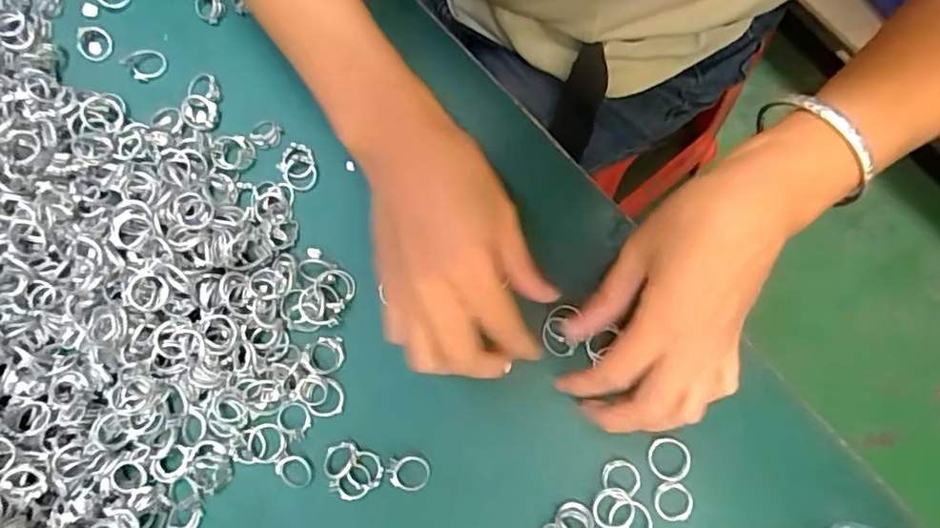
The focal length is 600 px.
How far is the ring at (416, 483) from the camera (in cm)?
33.2
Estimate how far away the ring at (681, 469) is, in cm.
32.1
